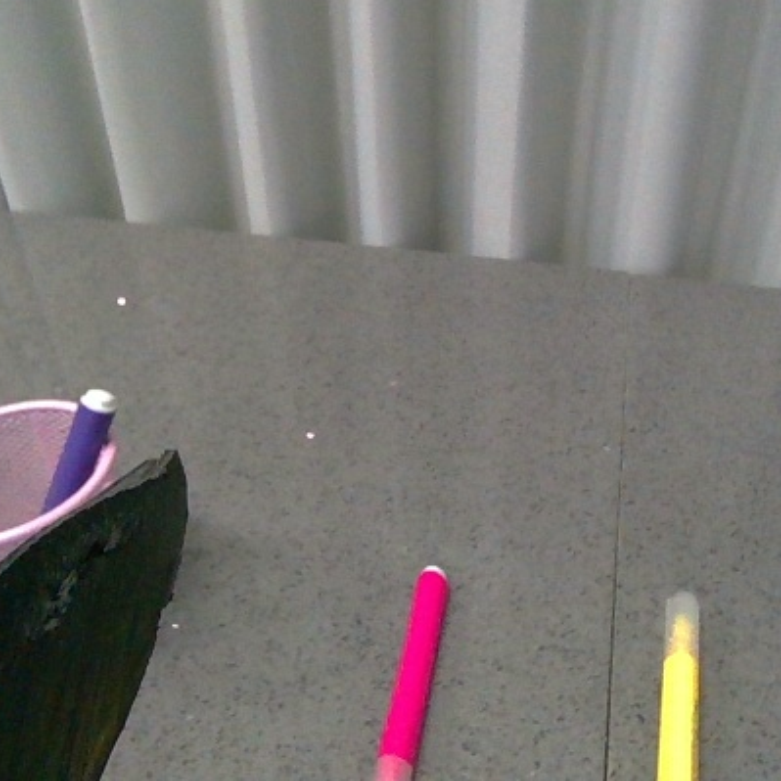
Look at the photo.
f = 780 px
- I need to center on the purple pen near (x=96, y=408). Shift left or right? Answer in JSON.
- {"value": "left"}
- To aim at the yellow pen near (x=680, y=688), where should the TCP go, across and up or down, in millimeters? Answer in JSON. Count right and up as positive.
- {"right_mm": 92, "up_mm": -225}
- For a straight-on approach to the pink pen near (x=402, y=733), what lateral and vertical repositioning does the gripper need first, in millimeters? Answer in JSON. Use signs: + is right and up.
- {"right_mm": -23, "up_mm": -229}
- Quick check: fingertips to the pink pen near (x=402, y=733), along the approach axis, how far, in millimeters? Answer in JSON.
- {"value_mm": 110}
